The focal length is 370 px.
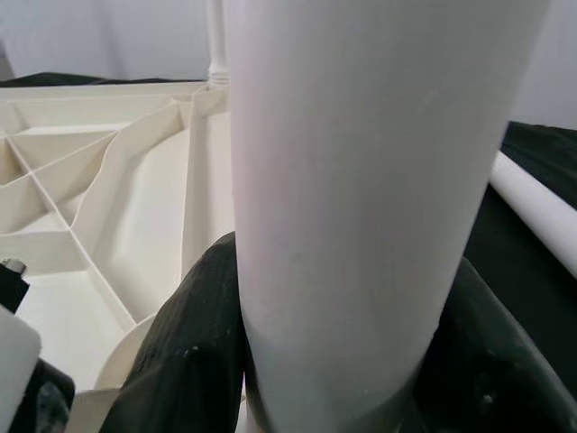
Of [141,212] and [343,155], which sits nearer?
[343,155]

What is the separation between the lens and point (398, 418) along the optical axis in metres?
0.066

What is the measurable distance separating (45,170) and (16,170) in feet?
0.166

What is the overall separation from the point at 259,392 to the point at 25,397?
0.126 feet

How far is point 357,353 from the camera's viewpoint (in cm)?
5.5

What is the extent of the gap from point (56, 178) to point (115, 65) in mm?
407

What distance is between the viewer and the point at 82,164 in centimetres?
33.7

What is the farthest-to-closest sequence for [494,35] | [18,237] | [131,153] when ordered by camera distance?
[131,153], [18,237], [494,35]

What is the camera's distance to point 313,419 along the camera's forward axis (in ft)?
0.202

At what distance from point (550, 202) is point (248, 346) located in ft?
1.110

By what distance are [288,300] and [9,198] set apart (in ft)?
1.035

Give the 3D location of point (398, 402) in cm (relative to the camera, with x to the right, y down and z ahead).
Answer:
(1.9, 3.3, 6.3)

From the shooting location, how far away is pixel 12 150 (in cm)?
33.9

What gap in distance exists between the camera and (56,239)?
24.6cm

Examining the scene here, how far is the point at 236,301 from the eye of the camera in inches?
2.48

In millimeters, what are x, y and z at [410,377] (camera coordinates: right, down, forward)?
(21, 28, 62)

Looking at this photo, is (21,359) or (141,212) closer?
(21,359)

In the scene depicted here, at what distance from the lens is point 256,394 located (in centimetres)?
6.6

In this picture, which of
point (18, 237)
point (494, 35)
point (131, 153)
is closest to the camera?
point (494, 35)

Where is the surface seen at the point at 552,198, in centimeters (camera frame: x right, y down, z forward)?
(22.7, -1.3, 31.4)

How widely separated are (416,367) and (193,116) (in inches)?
17.57

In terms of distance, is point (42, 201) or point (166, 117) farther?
point (166, 117)

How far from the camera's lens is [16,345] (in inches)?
2.39
